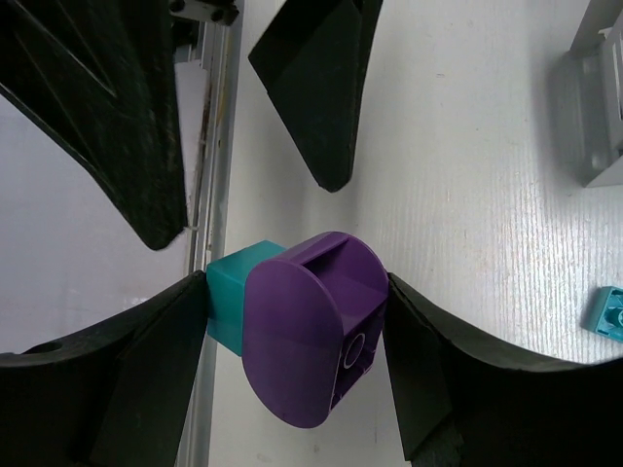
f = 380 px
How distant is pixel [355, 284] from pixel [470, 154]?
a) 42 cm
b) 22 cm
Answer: b)
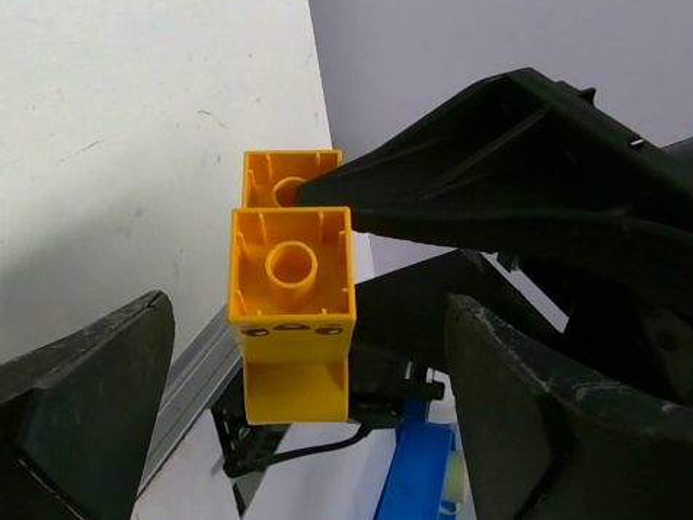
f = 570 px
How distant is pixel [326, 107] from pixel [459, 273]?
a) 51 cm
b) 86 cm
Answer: a)
